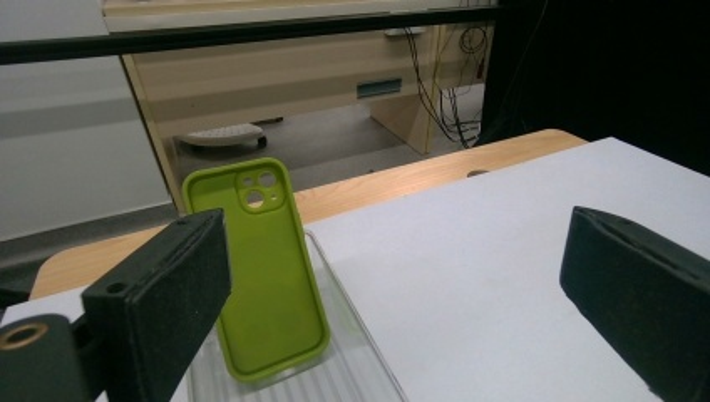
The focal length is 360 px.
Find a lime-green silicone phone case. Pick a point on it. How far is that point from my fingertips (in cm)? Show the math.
Where the fingertips would meet: pixel (389, 221), depth ≈ 11.2 cm
Lime-green silicone phone case: pixel (272, 324), depth ≈ 26.8 cm
Forward = object depth - fingertip depth = 26.8 - 11.2 = 15.6 cm
Right of the fingertips ≈ -7.2 cm
Down from the fingertips ≈ 8.5 cm
Straight-line distance = sqrt(forward^2 + right^2 + down^2) = sqrt(15.6^2 + (-7.2)^2 + 8.5^2) = 19.2 cm
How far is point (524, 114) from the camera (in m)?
1.514
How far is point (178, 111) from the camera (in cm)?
130.1
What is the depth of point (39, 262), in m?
1.265
